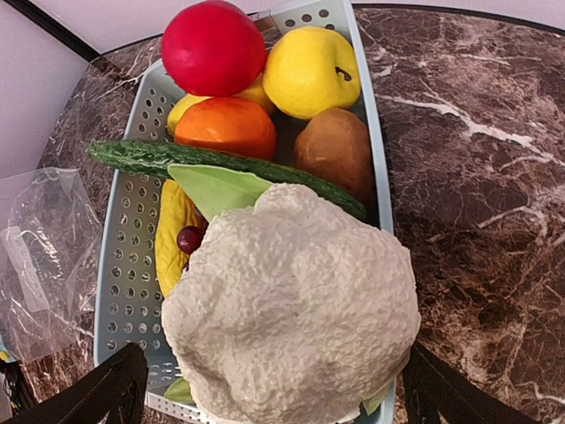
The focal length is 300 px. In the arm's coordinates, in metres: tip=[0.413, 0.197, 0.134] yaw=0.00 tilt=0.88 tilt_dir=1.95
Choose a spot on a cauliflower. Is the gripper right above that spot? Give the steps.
Cauliflower: pixel (291, 318)
Where the gripper would land: (275, 366)
Gap right in the image ≈ 0.010 m
Gap up in the image ≈ 0.017 m
Image right, in the arm's axes = (cos(yaw), sin(yaw)) = (cos(0.00), sin(0.00)) = (1.000, 0.000)
Image up, in the arm's axes = (-sin(yaw), cos(yaw)) = (0.000, 1.000)
Move = gap right × image right + gap up × image up = 0.010 × (1.000, 0.000) + 0.017 × (0.000, 1.000) = (0.010, 0.017) m
Target = tip + move = (0.413, 0.197) + (0.010, 0.017) = (0.423, 0.214) m
Distance to move = √(0.010² + 0.017²) = 0.01972 m
Lined up (within 0.02 m)? 0.01972 < 0.02, so yes
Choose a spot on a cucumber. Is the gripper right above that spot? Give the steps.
Cucumber: pixel (136, 156)
Where the gripper would land: (275, 366)
Gap right in the image ≈ -0.122 m
Gap up in the image ≈ 0.126 m
Image right, in the arm's axes = (cos(yaw), sin(yaw)) = (cos(0.00), sin(0.00)) = (1.000, 0.000)
Image up, in the arm's axes = (-sin(yaw), cos(yaw)) = (0.000, 1.000)
Move = gap right × image right + gap up × image up = -0.122 × (1.000, 0.000) + 0.126 × (0.000, 1.000) = (-0.122, 0.126) m
Target = tip + move = (0.413, 0.197) + (-0.122, 0.126) = (0.291, 0.323) m
Distance to move = √((-0.122)² + 0.126²) = 0.175 m
Lined up (within 0.02 m)? 0.175 ≥ 0.02, so no
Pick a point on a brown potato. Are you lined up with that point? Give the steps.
Brown potato: pixel (332, 147)
Where the gripper would land: (275, 366)
Gap right in the image ≈ 0.013 m
Gap up in the image ≈ 0.113 m
Image right, in the arm's axes = (cos(yaw), sin(yaw)) = (cos(0.00), sin(0.00)) = (1.000, 0.000)
Image up, in the arm's axes = (-sin(yaw), cos(yaw)) = (0.000, 1.000)
Move = gap right × image right + gap up × image up = 0.013 × (1.000, 0.000) + 0.113 × (0.000, 1.000) = (0.013, 0.113) m
Target = tip + move = (0.413, 0.197) + (0.013, 0.113) = (0.426, 0.310) m
Distance to move = √(0.013² + 0.113²) = 0.114 m
Lined up (within 0.02 m)? 0.114 ≥ 0.02, so no
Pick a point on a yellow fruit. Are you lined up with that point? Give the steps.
Yellow fruit: pixel (311, 74)
Where the gripper would land: (275, 366)
Gap right in the image ≈ 0.007 m
Gap up in the image ≈ 0.170 m
Image right, in the arm's axes = (cos(yaw), sin(yaw)) = (cos(0.00), sin(0.00)) = (1.000, 0.000)
Image up, in the arm's axes = (-sin(yaw), cos(yaw)) = (0.000, 1.000)
Move = gap right × image right + gap up × image up = 0.007 × (1.000, 0.000) + 0.170 × (0.000, 1.000) = (0.007, 0.170) m
Target = tip + move = (0.413, 0.197) + (0.007, 0.170) = (0.420, 0.367) m
Distance to move = √(0.007² + 0.170²) = 0.170 m
Lined up (within 0.02 m)? 0.170 ≥ 0.02, so no
